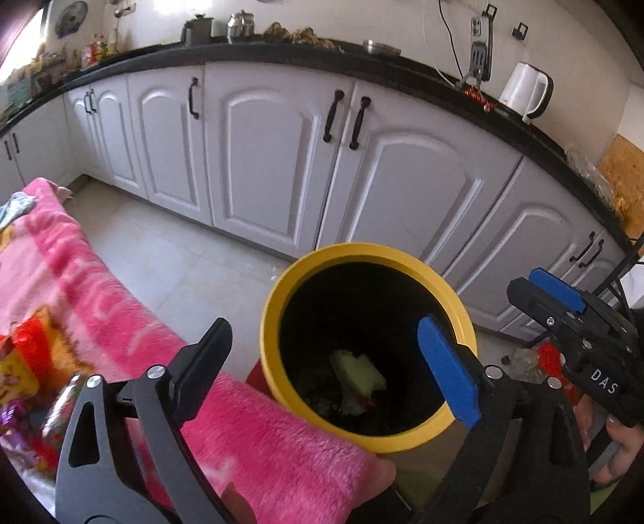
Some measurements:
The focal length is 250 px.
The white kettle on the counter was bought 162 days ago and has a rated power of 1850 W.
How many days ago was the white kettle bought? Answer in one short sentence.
The white kettle was bought 162 days ago.

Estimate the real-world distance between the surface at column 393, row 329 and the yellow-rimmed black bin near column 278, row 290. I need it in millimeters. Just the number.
239

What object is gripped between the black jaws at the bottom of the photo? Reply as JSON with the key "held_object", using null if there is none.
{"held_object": null}

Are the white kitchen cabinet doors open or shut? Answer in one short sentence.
The cabinet doors are shut.

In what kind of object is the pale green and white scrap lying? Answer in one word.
Bin

